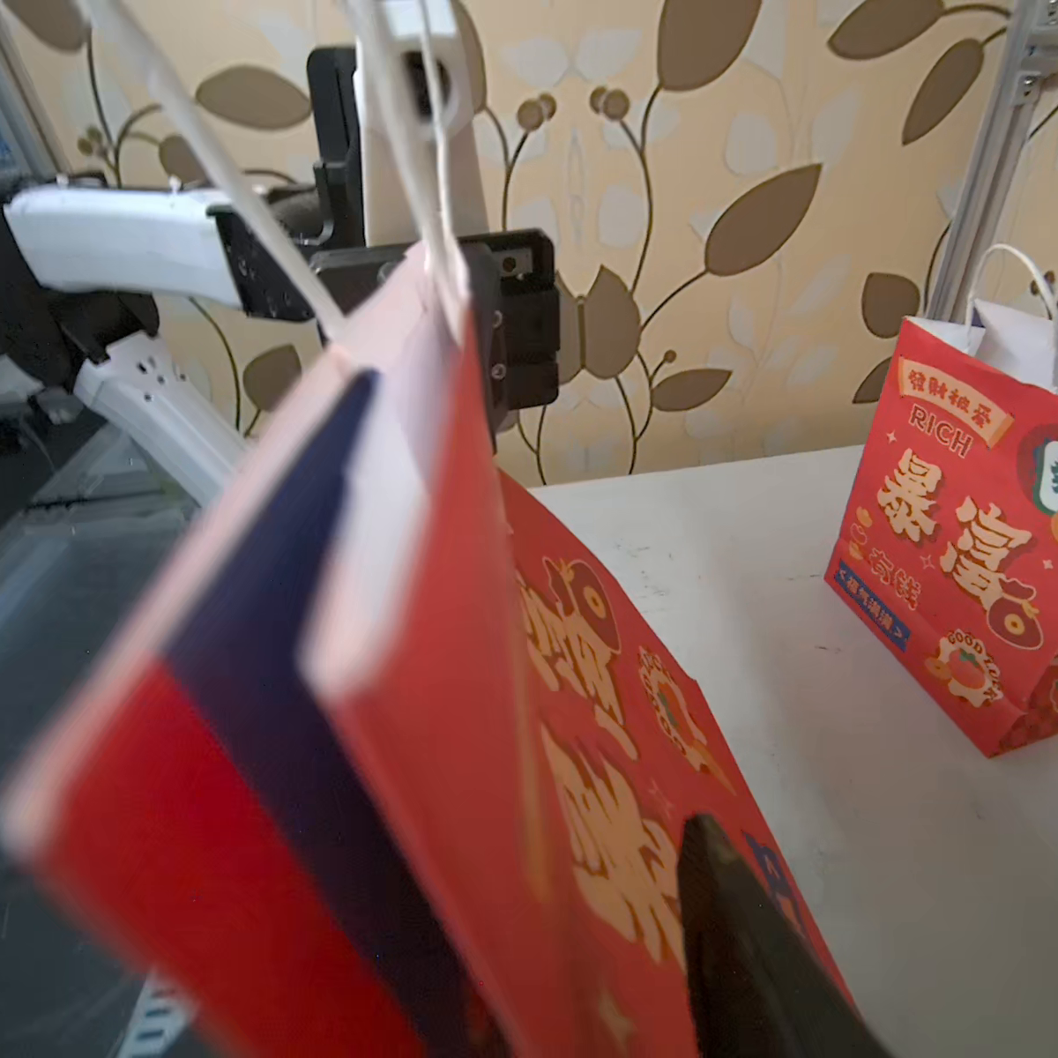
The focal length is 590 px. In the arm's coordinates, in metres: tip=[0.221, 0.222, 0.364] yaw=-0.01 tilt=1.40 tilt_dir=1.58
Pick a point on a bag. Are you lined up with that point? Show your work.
Bag: pixel (1051, 460)
Spot straight below the gripper: below the picture
Error right in the picture ≈ 0.315 m
Error up in the picture ≈ 0.277 m
Picture right, in the arm's axes = (cos(yaw), sin(yaw)) = (cos(-0.01), sin(-0.01)) = (1.000, -0.010)
Picture up, in the arm's axes = (-sin(yaw), cos(yaw)) = (0.010, 1.000)
Move = error right · picture right + error up · picture up = 0.315 · (1.000, -0.010) + 0.277 · (0.010, 1.000) = (0.318, 0.274) m
New position = tip + move = (0.221, 0.222) + (0.318, 0.274) = (0.539, 0.496) m
Length of the move = √(0.318² + 0.274²) = 0.420 m
Lined up (within 0.02 m)? 0.420 ≥ 0.02, so no
